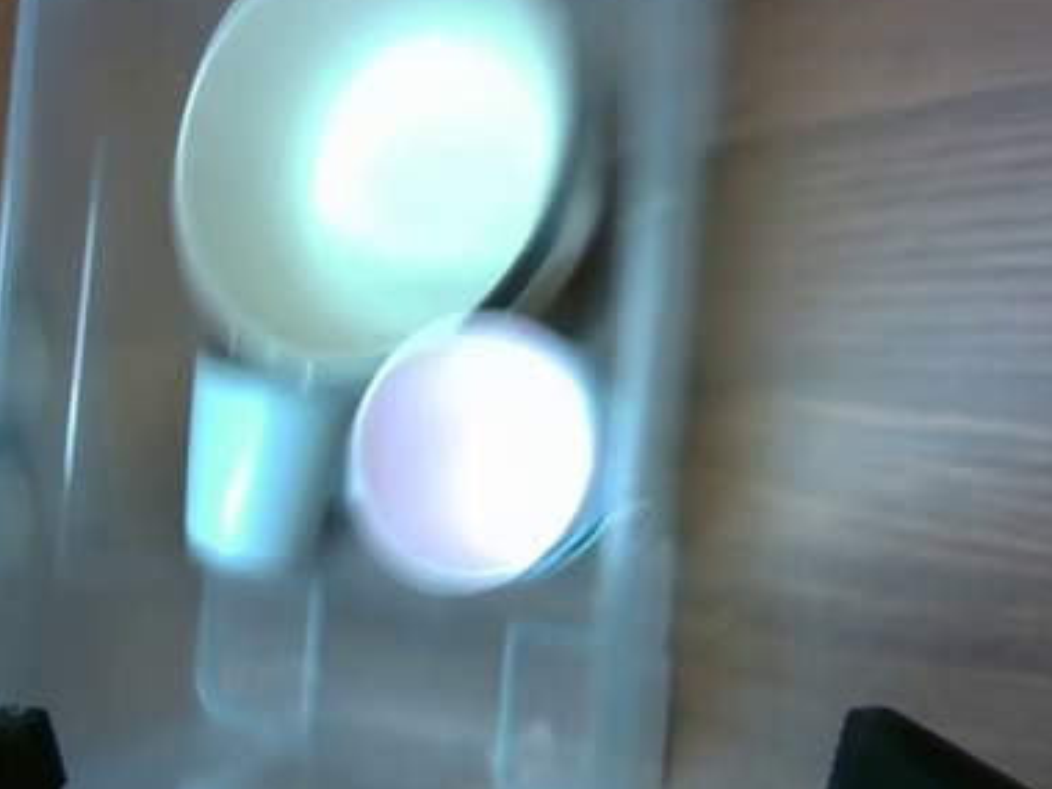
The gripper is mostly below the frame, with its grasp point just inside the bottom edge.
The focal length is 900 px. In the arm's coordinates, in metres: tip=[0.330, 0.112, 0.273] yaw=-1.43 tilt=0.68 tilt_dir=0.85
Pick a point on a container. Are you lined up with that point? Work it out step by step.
Container: at (364, 751)
Where the gripper would land if it went straight down: (774, 569)
Error right in the picture ≈ -0.186 m
Error up in the picture ≈ -0.094 m
Picture right, in the arm's axes = (cos(yaw), sin(yaw)) = (cos(-1.43), sin(-1.43)) = (0.140, -0.990)
Picture up, in the arm's axes = (-sin(yaw), cos(yaw)) = (0.990, 0.140)
Move = error right * picture right + error up * picture up = -0.186 * (0.140, -0.990) + (-0.094) * (0.990, 0.140) = (-0.119, 0.171) m
New position = tip + move = (0.330, 0.112) + (-0.119, 0.171) = (0.211, 0.283) m
Length of the move = sqrt((-0.119)^2 + 0.171^2) = 0.208 m
Lined up (within 0.02 m)? 0.208 >= 0.02, so no
